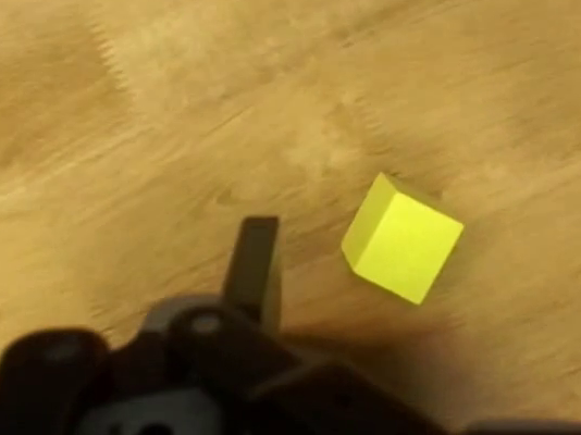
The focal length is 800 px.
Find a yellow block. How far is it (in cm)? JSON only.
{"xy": [407, 247], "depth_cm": 28.6}
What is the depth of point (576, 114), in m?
0.307
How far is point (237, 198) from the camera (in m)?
0.312
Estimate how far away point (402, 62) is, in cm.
30.4
